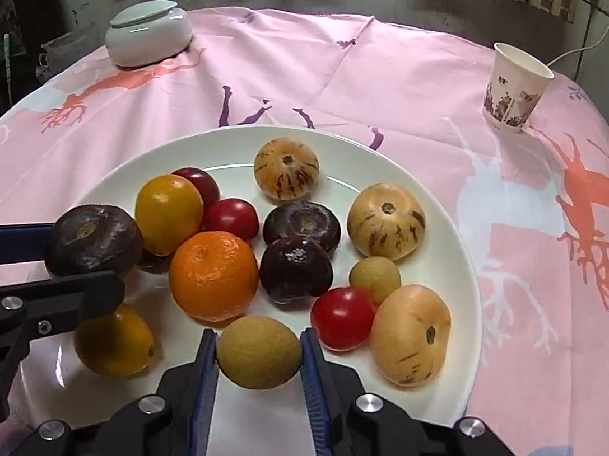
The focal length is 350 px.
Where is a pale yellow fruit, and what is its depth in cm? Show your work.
Pixel: (258, 352)
Opposite edges: (216, 353), (301, 353)
Apparent size = 301 - 216 = 85 px
Real size ~ 2.8 cm
Depth = focal length * real size / apparent size = 350 * 2.8 / 85 = 11.5 cm
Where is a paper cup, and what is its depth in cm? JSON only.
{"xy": [519, 77], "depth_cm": 22.9}
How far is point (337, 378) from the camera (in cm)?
9.3
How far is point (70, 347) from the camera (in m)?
0.17
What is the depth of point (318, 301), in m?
0.16
